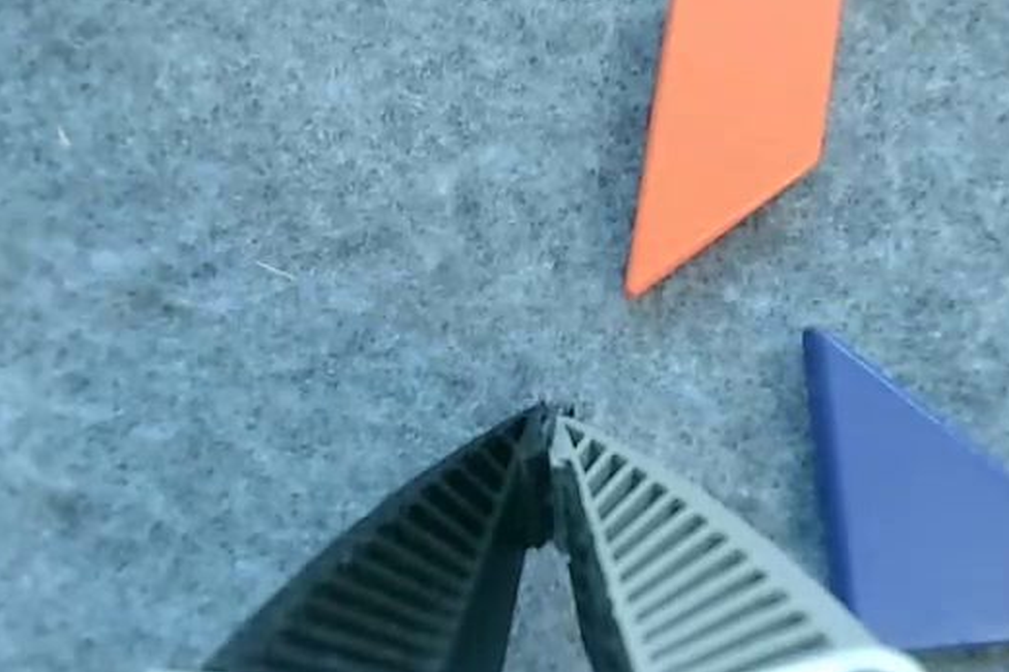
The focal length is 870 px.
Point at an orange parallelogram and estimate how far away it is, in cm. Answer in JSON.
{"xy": [744, 82], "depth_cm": 12.5}
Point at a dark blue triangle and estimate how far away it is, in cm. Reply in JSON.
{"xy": [951, 552], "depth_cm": 12.0}
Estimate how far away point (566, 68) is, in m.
0.136
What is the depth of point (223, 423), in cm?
13.2
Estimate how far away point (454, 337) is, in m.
0.132
